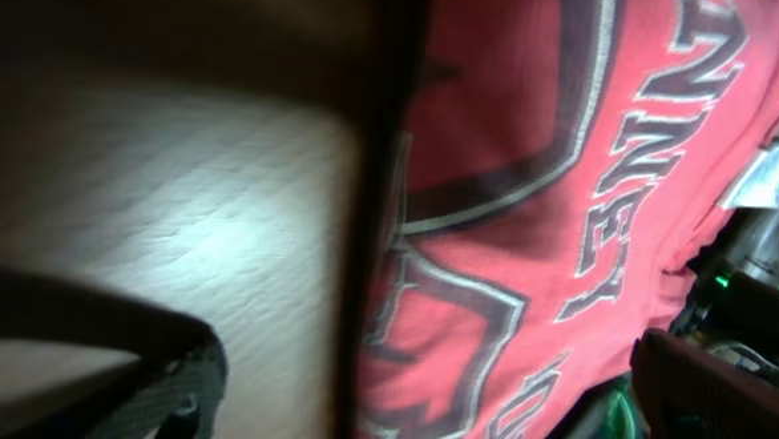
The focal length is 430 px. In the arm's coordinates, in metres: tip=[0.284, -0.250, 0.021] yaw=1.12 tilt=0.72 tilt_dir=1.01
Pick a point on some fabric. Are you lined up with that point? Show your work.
Fabric: at (618, 72)
Where the gripper would land, going straight down: (390, 320)
Offset right in the picture ≈ 0.037 m
Offset up in the picture ≈ 0.058 m
Picture right, in the arm's axes = (cos(yaw), sin(yaw)) = (cos(1.12), sin(1.12)) = (0.436, 0.900)
Picture up, in the arm's axes = (-sin(yaw), cos(yaw)) = (-0.900, 0.436)
Move = offset right · picture right + offset up · picture up = 0.037 · (0.436, 0.900) + 0.058 · (-0.900, 0.436) = (-0.036, 0.059) m
New position = tip + move = (0.284, -0.250) + (-0.036, 0.059) = (0.248, -0.191) m
Length of the move = √((-0.036)² + 0.059²) = 0.069 m
Lined up (within 0.02 m)? 0.069 ≥ 0.02, so no
